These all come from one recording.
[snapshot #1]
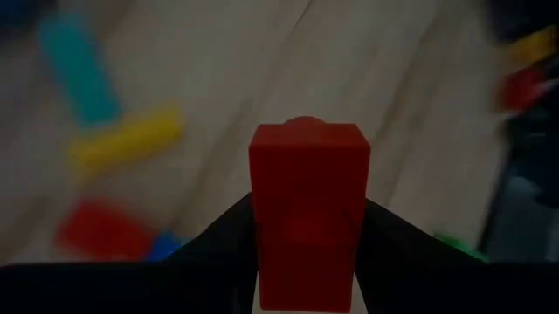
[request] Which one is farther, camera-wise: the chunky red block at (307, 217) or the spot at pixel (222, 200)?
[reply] The spot at pixel (222, 200)
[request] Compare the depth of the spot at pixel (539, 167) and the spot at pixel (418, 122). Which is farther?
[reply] The spot at pixel (539, 167)
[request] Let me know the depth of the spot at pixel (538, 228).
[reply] 39.7 centimeters
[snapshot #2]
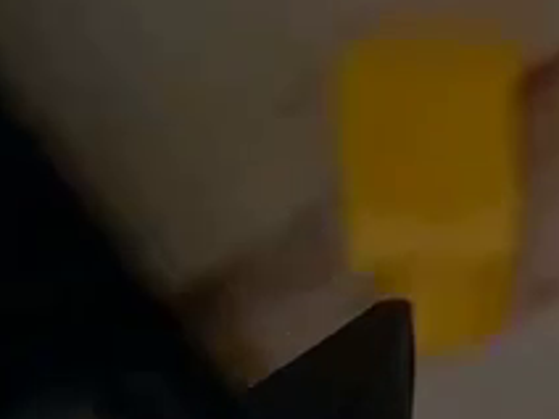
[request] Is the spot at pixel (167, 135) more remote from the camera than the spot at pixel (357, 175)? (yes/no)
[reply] Yes
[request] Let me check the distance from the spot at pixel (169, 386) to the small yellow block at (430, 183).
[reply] 8.1 centimeters
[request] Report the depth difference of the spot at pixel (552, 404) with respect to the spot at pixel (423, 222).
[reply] 3.8 centimeters
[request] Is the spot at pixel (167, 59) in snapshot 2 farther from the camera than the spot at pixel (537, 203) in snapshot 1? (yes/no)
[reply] No
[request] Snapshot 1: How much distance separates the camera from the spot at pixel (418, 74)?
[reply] 33.4 centimeters
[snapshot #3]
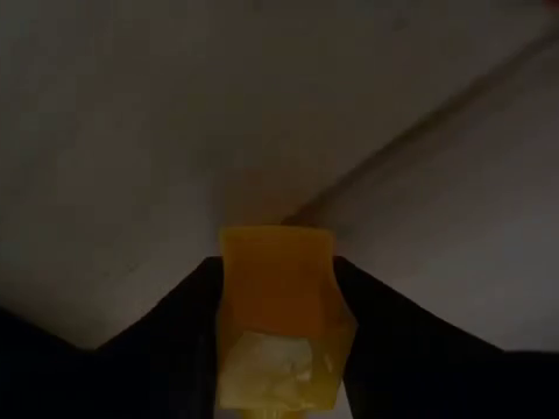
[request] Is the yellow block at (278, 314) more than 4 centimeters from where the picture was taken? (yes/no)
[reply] Yes
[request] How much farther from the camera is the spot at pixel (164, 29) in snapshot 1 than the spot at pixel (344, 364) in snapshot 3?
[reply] 14.2 centimeters
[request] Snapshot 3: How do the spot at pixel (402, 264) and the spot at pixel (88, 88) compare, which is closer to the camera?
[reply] The spot at pixel (88, 88)
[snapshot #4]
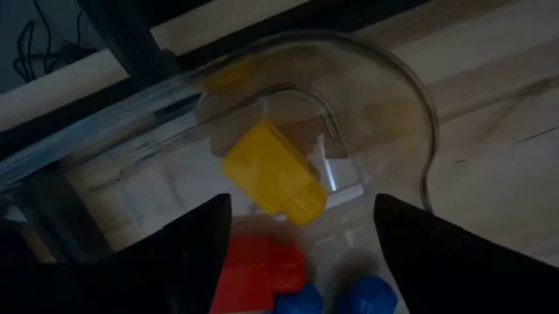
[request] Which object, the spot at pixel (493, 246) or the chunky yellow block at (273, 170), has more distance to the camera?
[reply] The chunky yellow block at (273, 170)
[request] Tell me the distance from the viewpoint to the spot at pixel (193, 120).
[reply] 16.8 centimeters
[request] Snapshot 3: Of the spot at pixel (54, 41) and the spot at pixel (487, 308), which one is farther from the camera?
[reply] The spot at pixel (487, 308)
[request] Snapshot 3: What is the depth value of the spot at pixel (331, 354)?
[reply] 8.4 centimeters
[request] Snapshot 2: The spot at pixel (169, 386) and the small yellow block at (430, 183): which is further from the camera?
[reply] The spot at pixel (169, 386)
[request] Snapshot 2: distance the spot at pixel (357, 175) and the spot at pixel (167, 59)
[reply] 5.8 centimeters
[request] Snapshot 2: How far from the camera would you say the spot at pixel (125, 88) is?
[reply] 19.3 centimeters
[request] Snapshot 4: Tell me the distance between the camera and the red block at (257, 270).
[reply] 15.5 centimeters
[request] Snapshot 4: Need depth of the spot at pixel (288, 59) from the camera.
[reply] 15.7 centimeters
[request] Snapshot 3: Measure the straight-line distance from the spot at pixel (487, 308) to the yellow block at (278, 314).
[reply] 9.6 centimeters
